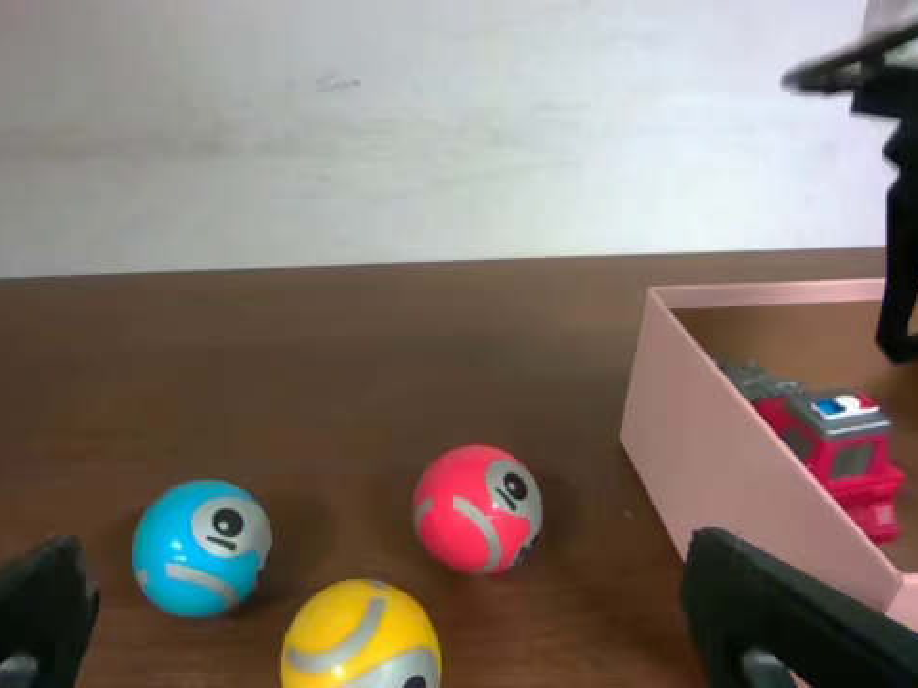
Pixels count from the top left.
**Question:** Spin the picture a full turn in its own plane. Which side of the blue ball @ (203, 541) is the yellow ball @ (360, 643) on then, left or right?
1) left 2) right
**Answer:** 2)

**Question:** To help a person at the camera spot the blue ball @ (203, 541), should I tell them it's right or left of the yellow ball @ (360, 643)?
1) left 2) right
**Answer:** 1)

